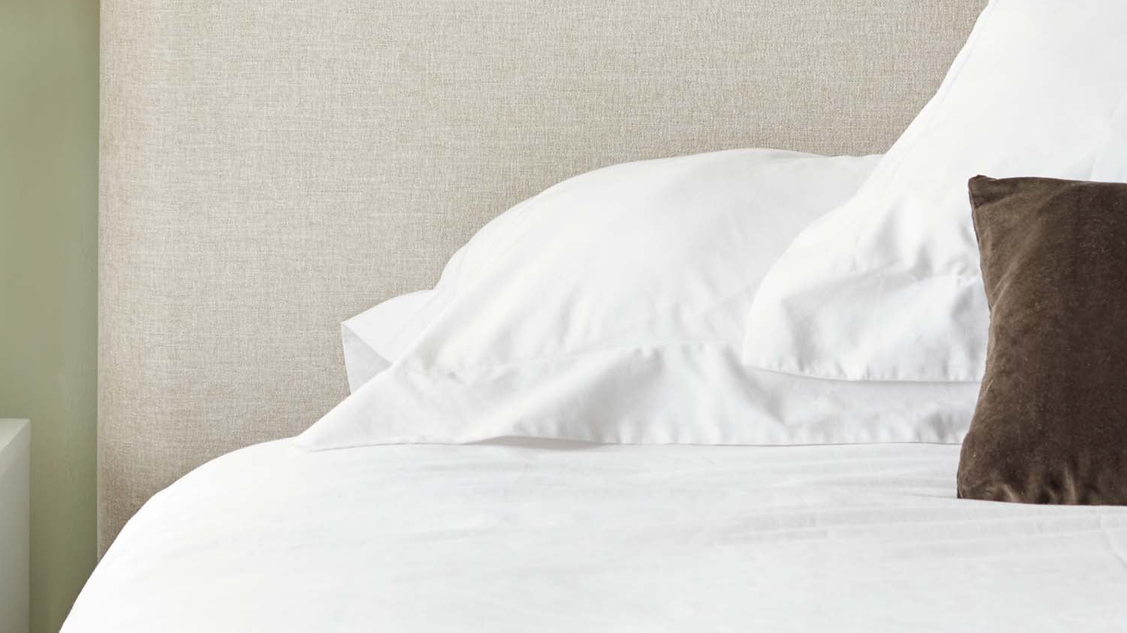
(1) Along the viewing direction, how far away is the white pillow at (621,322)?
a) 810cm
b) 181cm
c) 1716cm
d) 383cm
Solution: b
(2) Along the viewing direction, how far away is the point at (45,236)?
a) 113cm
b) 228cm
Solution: b
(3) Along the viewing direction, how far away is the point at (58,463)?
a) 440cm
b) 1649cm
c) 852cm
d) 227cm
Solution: d
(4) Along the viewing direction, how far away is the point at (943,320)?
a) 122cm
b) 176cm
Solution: b
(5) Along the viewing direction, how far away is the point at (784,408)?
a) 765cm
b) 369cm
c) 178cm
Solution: c
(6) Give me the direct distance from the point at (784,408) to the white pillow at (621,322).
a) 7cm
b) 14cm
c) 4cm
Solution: b
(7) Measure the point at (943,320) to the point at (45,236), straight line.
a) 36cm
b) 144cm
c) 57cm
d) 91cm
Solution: d
